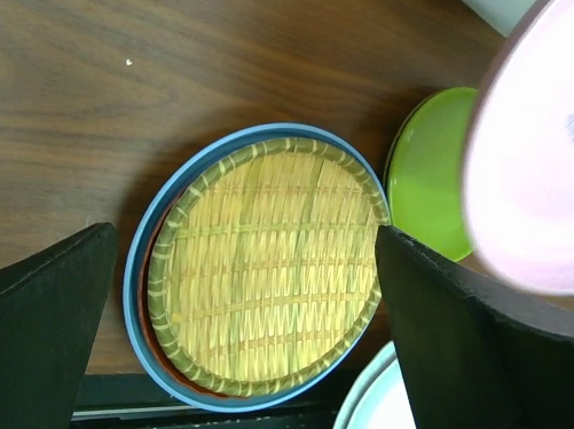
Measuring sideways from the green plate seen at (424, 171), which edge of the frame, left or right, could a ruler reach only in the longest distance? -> left
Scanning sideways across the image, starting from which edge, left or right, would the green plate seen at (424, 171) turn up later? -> left
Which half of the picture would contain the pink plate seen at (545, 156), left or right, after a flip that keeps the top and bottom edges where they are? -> left
